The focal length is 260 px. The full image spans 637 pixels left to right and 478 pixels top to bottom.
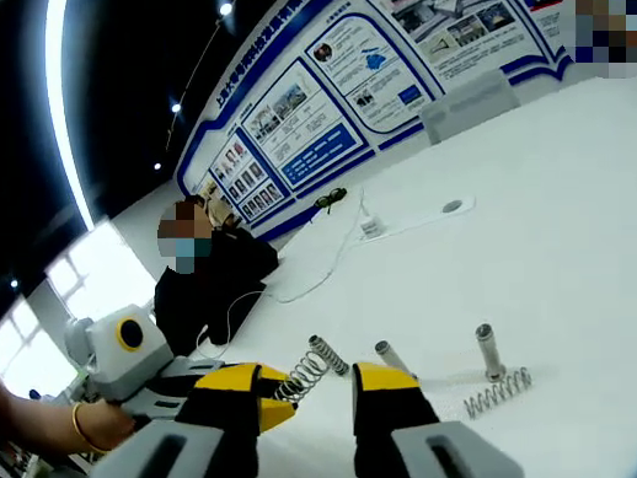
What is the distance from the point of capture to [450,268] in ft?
0.95

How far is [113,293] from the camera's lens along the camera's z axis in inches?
131.18

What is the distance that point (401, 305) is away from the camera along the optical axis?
29.6 centimetres

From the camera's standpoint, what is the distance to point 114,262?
3477 millimetres

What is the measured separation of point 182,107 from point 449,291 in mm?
3925

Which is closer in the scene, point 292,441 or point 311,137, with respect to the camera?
point 292,441

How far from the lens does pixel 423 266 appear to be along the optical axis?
334mm

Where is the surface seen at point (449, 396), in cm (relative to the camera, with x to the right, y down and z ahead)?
(10.4, 12.2, 15.6)

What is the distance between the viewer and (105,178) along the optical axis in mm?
3002

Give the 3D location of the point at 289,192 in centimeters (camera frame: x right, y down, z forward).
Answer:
(-35.2, -57.5, 313.2)

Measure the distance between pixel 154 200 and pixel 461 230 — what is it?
5.12 metres

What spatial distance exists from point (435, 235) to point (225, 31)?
2999mm

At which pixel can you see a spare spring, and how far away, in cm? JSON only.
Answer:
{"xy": [497, 396], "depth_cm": 12.6}

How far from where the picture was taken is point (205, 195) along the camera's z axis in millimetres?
4165

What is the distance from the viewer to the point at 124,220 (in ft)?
12.21

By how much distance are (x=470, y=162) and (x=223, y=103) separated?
121.87 inches

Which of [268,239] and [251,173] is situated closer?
[251,173]

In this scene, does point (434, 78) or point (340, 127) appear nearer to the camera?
point (434, 78)
